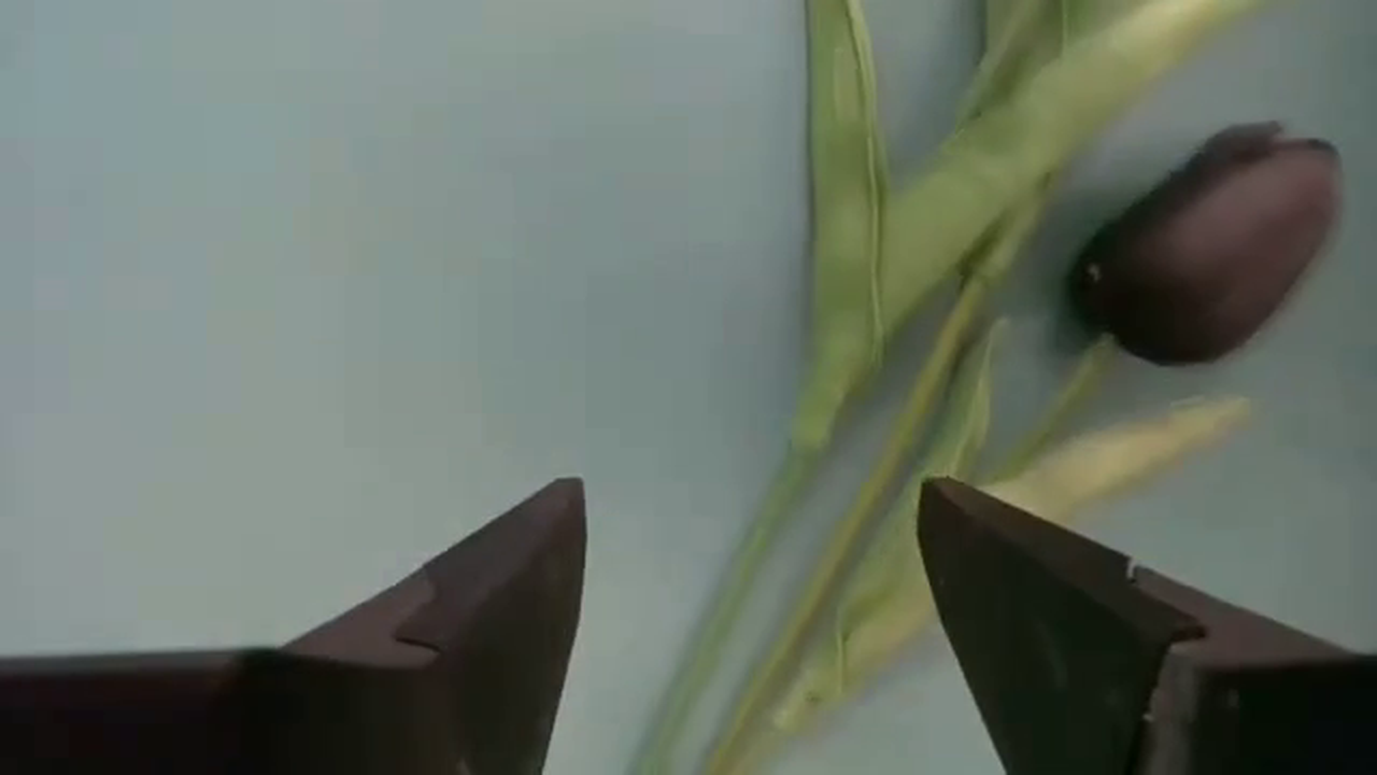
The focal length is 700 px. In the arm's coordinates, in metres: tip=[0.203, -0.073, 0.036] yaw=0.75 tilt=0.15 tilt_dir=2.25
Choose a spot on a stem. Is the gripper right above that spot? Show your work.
Stem: pixel (801, 461)
Going straight down, the gripper lands at: (747, 425)
Offset right in the picture ≈ 0.012 m
Offset up in the picture ≈ -0.009 m
Picture right, in the arm's axes = (cos(yaw), sin(yaw)) = (cos(0.75), sin(0.75)) = (0.732, 0.682)
Picture up, in the arm's axes = (-sin(yaw), cos(yaw)) = (-0.682, 0.732)
Move = offset right × picture right + offset up × picture up = 0.012 × (0.732, 0.682) + (-0.009) × (-0.682, 0.732) = (0.015, 0.002) m
New position = tip + move = (0.203, -0.073) + (0.015, 0.002) = (0.218, -0.071) m
Length of the move = √(0.015² + 0.002²) = 0.015 m
Lined up (within 0.02 m)? 0.015 < 0.02, so yes
